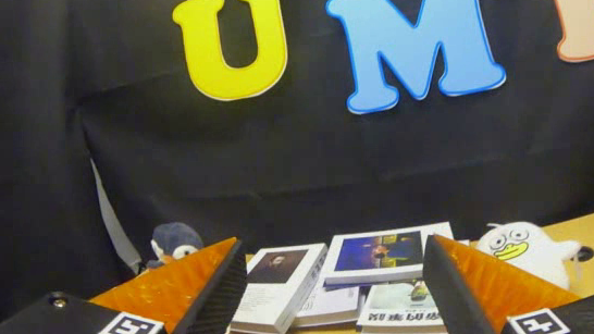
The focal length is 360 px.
Input: Calculate the distance from the point at (107,119) to the point at (581,111). Report lengths in mm. Answer in JSON.
Output: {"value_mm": 1385}
Input: How far does the white duck toy @ (528,250) lie from the point of view of this shot (mm)? Answer in JSON.
Output: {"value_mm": 409}
Input: How much is the distance from the white duck toy @ (528,250) to the dark blue plush toy @ (173,240) (mm)? Answer in JSON.
Output: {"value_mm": 582}
Input: The dark blue plush toy @ (173,240) is it farther from camera than the point at (358,210)? Answer in JSON.
Output: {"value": false}
Input: Relative to the camera, is the point at (107,119) nearer than the point at (581,111)? Answer in JSON.
Output: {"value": false}
Input: How far does the point at (584,125) lie from the point of view of this shot (mm)? Answer in JSON.
Output: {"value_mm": 617}
Input: Give the depth of the point at (590,300) relative to the camera. Report lengths in mm. Answer in JSON.
Output: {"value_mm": 69}
Input: Determine whether the point at (396,243) is positioned farther from the camera than the point at (119,195). Answer in JSON.
Output: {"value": false}
